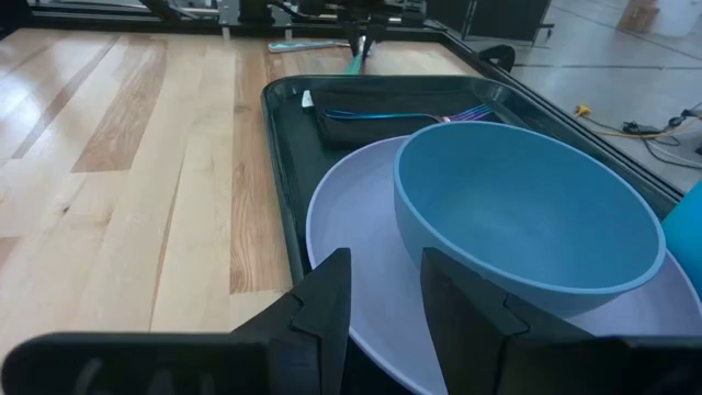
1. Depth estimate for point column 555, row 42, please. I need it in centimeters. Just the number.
432.3
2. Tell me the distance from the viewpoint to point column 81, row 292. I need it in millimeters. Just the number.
220
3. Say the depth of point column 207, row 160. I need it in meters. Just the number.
0.340
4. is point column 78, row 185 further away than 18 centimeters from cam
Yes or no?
Yes.
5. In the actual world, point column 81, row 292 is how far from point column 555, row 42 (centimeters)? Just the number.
527.0
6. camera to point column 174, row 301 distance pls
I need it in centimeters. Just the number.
22.2
